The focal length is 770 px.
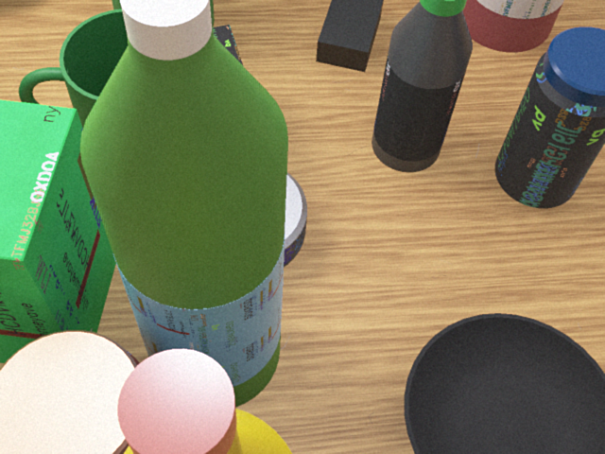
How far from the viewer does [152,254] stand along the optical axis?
0.330m

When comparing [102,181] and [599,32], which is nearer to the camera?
[102,181]

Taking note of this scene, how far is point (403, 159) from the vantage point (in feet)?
1.958

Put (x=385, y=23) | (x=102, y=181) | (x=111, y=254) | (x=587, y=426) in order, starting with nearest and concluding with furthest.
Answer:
1. (x=102, y=181)
2. (x=587, y=426)
3. (x=111, y=254)
4. (x=385, y=23)

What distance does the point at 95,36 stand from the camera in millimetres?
583

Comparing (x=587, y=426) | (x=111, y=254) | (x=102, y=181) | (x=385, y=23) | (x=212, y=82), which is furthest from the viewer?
(x=385, y=23)

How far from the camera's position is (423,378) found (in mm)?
500

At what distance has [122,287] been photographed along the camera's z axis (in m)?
0.548

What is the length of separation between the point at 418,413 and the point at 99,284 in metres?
0.228

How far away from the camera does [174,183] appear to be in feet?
0.971

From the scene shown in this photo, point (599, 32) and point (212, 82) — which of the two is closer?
point (212, 82)

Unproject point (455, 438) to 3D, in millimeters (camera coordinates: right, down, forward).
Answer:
(98, 136, 497)

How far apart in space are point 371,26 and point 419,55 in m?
0.162

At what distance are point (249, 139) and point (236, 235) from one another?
45 mm

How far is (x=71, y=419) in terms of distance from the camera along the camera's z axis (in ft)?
1.263

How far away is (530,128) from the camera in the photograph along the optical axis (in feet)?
1.754

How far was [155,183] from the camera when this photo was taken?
29.6 centimetres

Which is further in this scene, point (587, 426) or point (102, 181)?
point (587, 426)

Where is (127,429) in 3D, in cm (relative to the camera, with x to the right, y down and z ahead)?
(-4.4, 5.1, 19.4)

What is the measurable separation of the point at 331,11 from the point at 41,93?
0.255 meters

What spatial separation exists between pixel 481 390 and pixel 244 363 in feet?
0.557

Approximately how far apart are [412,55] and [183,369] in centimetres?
35.9

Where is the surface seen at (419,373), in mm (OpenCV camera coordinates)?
(75, 94, 497)
